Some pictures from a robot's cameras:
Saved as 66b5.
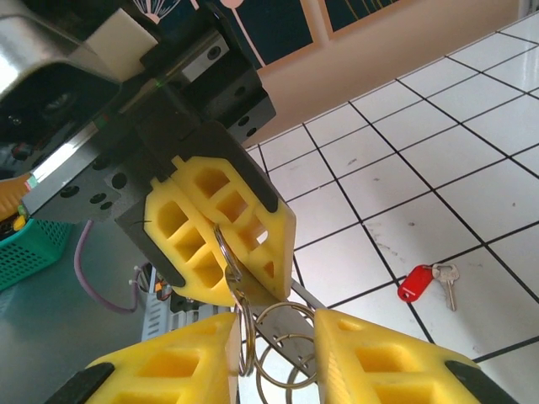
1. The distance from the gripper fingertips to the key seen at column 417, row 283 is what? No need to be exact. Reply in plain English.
Estimated at 30cm.
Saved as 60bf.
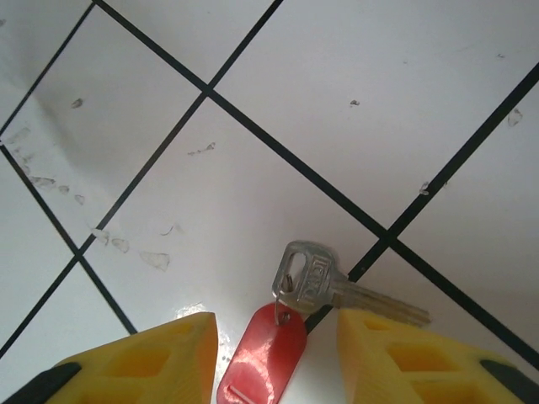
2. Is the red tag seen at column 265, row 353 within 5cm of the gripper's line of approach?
Yep
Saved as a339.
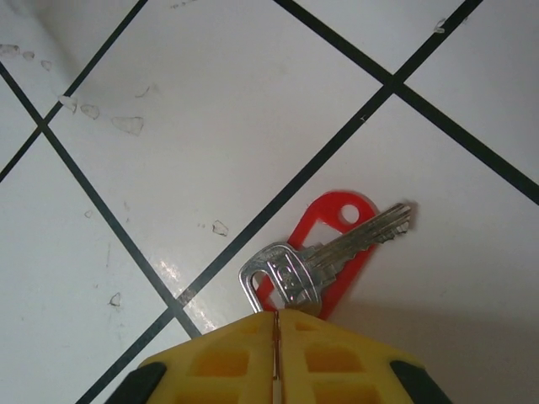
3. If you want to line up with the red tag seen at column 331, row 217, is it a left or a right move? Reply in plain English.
My answer: right.
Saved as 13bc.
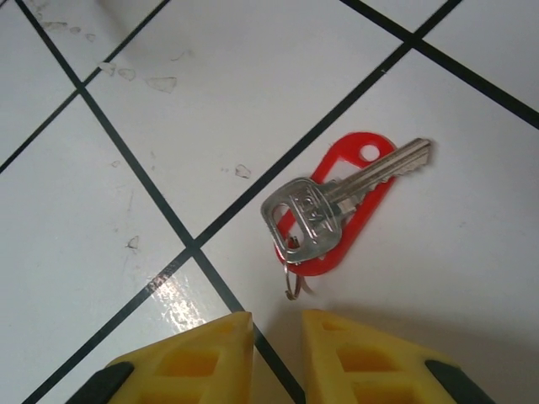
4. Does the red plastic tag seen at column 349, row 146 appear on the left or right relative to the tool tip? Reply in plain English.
right
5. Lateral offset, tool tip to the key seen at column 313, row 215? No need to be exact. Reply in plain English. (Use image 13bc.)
1cm right to line up with the key seen at column 313, row 215.
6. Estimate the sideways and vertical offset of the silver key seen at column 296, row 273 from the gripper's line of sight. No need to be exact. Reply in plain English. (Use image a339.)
You'd go 1cm right and 1cm up.
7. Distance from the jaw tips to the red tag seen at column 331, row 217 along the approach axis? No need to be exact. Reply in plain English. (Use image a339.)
I'd say 2cm.
